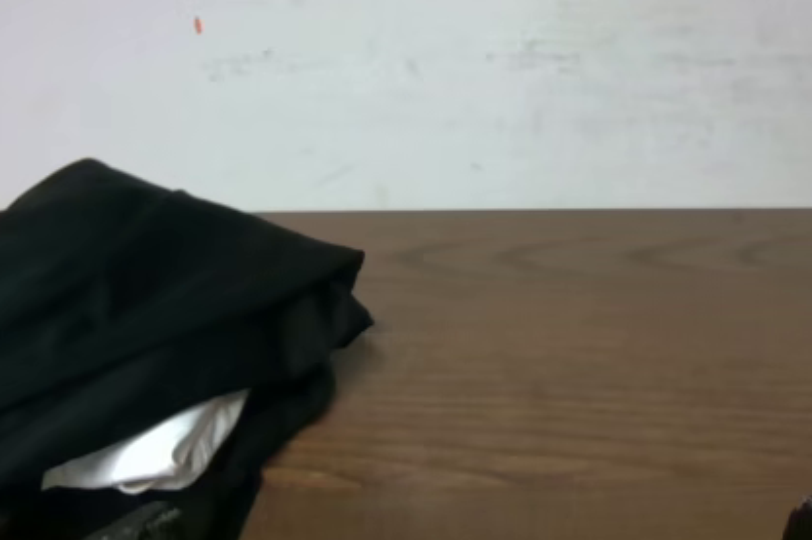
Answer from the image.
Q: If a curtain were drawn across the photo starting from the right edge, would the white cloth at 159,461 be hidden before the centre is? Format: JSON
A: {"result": "no"}
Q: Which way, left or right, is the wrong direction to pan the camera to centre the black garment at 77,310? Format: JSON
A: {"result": "right"}
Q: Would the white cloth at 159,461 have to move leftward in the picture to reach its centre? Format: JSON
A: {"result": "no"}
